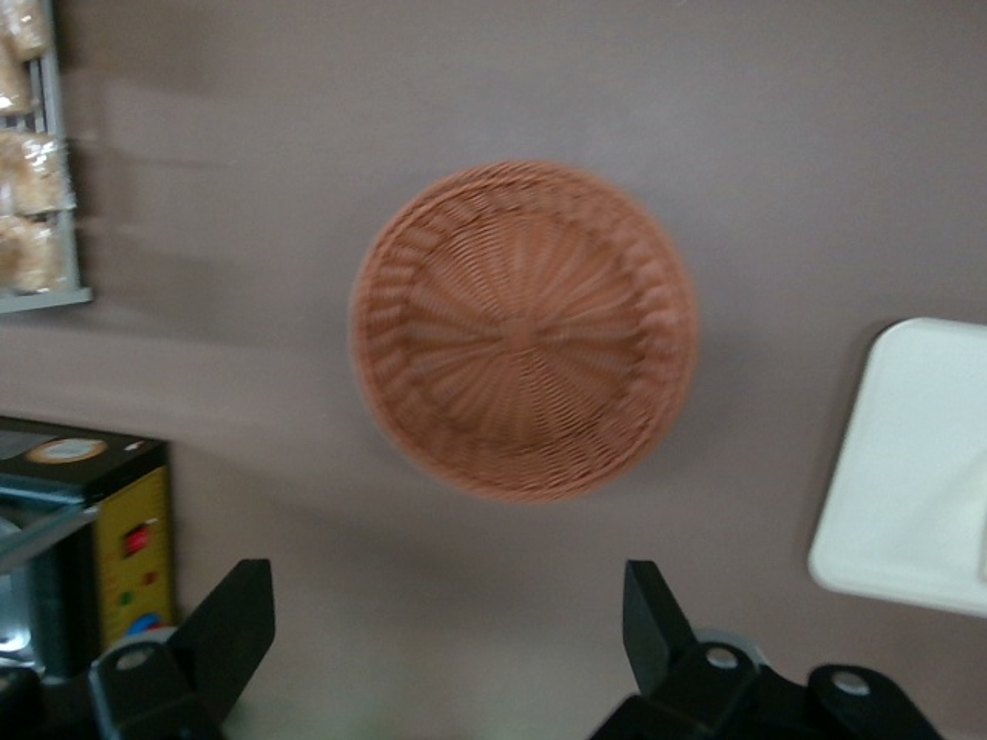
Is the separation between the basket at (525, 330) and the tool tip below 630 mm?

yes

